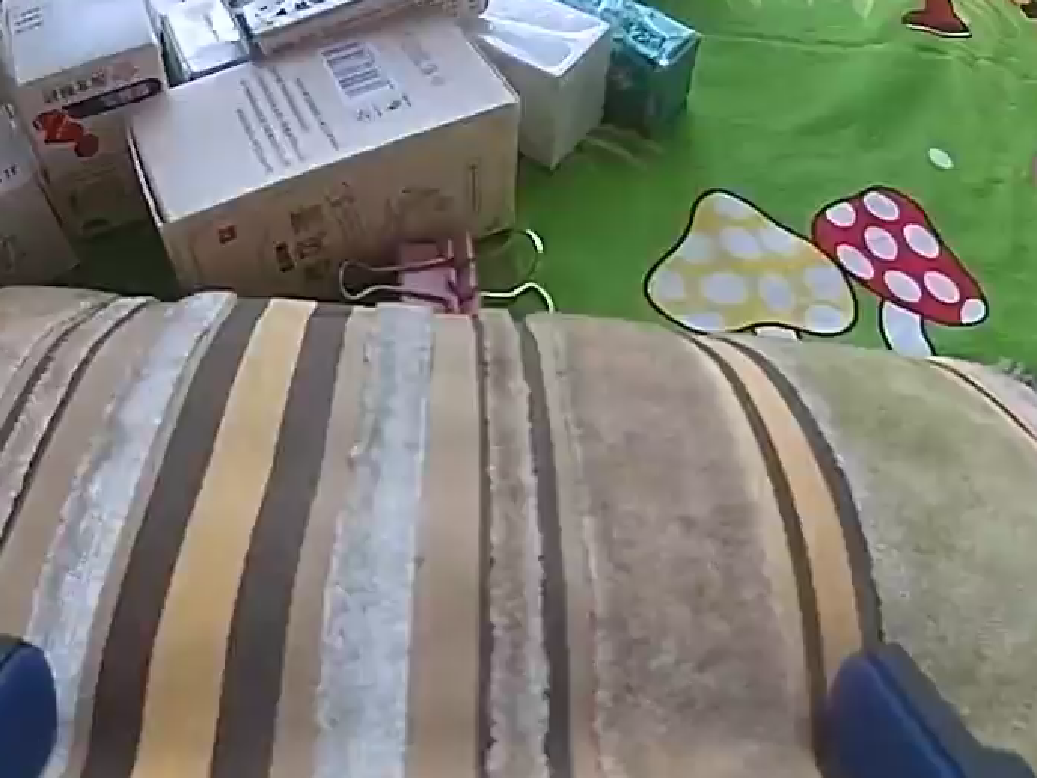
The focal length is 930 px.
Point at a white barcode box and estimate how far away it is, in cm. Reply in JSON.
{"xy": [282, 171], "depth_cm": 22.1}
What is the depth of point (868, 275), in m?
0.270
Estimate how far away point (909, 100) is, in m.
0.314
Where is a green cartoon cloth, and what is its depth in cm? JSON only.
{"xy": [986, 116], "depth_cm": 31.2}
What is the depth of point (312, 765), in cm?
10.3
